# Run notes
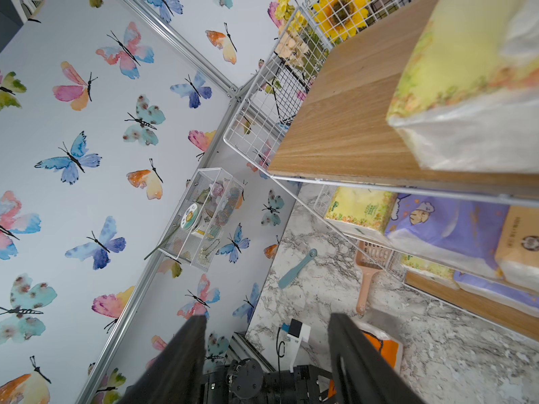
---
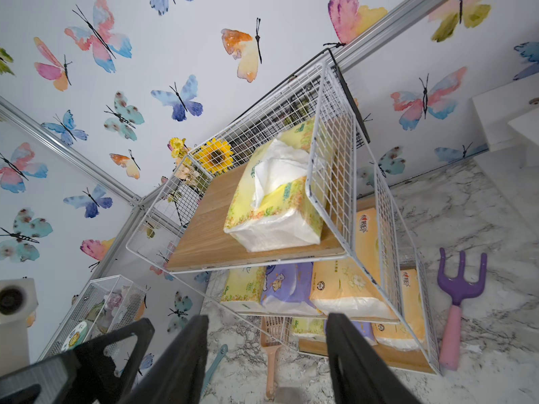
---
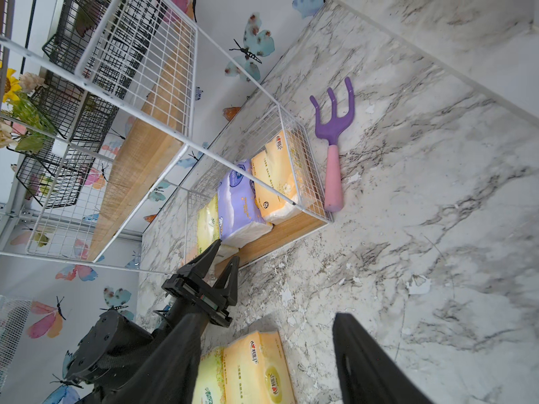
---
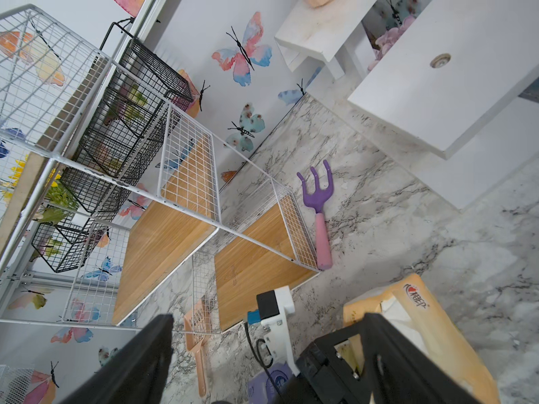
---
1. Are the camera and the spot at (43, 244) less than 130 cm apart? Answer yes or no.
yes
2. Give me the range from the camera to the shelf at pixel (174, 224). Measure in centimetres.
34.4
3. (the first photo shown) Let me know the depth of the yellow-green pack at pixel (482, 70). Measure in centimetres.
8.7
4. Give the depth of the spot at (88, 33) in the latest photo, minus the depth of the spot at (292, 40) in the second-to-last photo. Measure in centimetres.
-12.6
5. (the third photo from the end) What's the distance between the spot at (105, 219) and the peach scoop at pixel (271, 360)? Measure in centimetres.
70.0
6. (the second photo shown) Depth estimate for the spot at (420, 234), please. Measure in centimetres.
56.4
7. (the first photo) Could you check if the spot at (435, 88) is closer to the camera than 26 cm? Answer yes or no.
yes
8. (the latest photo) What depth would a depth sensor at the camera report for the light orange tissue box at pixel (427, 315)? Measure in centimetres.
22.8
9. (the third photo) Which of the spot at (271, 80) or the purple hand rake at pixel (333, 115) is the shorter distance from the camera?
purple hand rake at pixel (333, 115)
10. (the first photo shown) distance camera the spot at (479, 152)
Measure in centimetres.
10.1
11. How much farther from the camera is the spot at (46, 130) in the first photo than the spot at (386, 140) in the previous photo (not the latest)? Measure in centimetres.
23.4
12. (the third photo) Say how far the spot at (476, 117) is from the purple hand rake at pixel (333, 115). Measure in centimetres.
19.0
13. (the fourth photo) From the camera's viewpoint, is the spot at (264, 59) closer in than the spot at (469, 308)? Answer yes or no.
no
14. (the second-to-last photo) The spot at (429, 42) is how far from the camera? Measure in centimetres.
31.2
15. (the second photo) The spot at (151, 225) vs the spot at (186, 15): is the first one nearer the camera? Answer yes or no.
no
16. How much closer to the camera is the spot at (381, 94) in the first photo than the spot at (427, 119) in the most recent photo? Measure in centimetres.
4.4
